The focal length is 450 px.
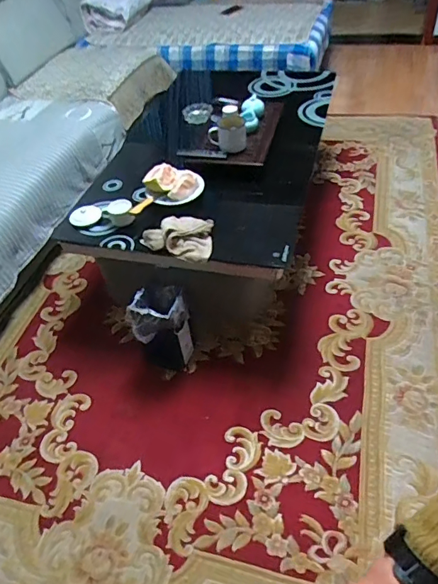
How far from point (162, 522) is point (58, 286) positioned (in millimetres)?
1018

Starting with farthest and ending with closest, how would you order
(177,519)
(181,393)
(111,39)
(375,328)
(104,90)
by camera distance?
(111,39) → (104,90) → (375,328) → (181,393) → (177,519)

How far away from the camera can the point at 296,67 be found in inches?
78.94

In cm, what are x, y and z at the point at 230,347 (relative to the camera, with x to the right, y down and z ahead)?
(4.1, 19.5, 158.3)

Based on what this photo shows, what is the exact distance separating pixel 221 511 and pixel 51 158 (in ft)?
4.622

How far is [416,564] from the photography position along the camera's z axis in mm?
334

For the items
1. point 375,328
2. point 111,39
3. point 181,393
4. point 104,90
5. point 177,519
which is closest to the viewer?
point 177,519

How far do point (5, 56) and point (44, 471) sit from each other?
5.973 feet

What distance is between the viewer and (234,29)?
7.267 ft

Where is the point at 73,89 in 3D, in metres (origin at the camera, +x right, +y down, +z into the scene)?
(-0.650, -0.902, 2.015)

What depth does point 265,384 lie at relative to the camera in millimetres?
1502

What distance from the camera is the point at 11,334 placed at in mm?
1684

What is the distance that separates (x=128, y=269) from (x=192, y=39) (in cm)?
141.0

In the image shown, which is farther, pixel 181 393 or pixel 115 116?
pixel 115 116

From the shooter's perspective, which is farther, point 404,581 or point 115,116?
point 115,116

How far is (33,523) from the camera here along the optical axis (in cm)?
125.8

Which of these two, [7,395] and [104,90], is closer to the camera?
[7,395]

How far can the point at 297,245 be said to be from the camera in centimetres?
192.4

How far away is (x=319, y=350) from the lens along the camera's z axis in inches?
63.09

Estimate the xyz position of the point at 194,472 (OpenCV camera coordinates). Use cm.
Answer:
(-7.3, 52.9, 132.5)

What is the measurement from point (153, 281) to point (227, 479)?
63.4 centimetres

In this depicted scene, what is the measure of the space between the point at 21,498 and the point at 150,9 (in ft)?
7.579

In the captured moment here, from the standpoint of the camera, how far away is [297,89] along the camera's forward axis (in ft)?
5.889
